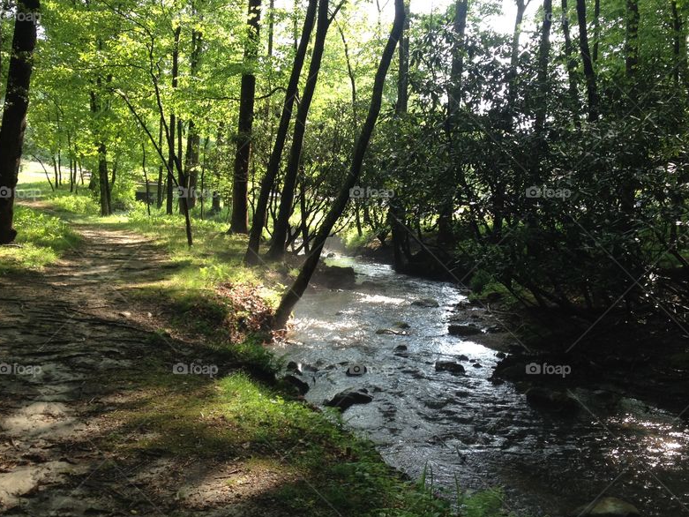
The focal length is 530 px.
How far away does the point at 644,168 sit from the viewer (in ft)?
28.1

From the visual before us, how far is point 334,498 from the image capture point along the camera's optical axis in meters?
4.78

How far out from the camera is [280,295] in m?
12.5

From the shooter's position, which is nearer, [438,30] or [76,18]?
[438,30]

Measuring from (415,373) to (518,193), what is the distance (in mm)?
3891

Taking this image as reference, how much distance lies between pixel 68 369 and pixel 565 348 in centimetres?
904

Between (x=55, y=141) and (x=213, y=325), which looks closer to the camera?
(x=213, y=325)

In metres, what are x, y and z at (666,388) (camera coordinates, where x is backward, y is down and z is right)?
(-9.10, 2.25, 5.58)

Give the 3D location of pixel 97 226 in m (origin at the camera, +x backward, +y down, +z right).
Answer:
(-21.63, -1.31, -10.00)

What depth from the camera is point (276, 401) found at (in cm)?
706

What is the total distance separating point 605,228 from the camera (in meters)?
8.23

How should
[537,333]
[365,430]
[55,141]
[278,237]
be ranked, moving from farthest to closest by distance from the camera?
[55,141]
[278,237]
[537,333]
[365,430]

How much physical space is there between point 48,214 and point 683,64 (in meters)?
23.4

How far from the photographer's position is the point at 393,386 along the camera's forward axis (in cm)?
940

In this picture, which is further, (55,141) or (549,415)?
(55,141)

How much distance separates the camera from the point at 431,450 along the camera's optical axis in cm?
710

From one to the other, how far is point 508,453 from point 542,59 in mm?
7515

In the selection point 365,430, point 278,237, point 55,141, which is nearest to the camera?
point 365,430

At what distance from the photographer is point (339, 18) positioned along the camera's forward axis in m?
16.6

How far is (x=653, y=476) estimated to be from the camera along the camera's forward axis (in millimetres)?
6511

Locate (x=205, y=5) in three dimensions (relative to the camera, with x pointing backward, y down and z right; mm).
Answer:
(-14864, -7139, -3929)

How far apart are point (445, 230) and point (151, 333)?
12062mm

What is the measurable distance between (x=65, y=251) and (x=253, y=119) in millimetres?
7587
